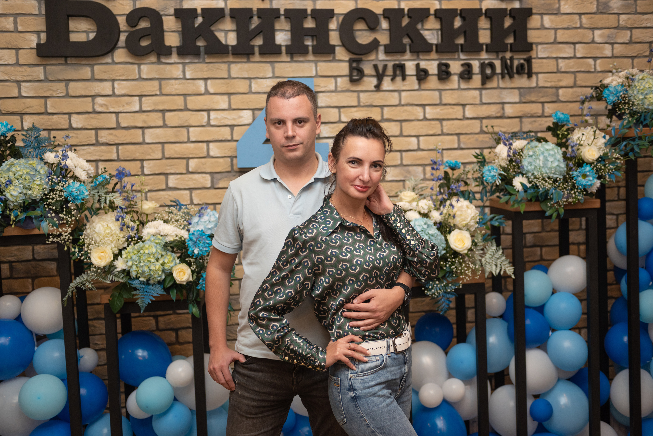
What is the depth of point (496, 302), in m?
3.703
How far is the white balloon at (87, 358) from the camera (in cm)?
333.0
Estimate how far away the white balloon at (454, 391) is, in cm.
367.6
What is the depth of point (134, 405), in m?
2.867
